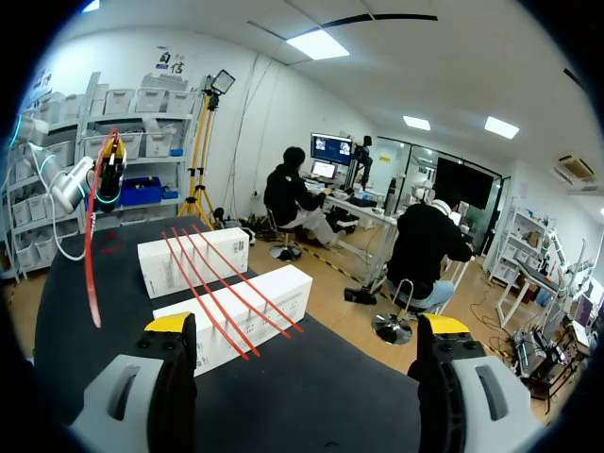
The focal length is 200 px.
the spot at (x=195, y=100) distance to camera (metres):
1.38
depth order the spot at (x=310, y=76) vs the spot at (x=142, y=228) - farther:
spot at (x=310, y=76)
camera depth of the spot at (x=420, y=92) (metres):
2.14
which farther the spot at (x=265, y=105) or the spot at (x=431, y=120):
spot at (x=431, y=120)
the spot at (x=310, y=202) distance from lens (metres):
1.91
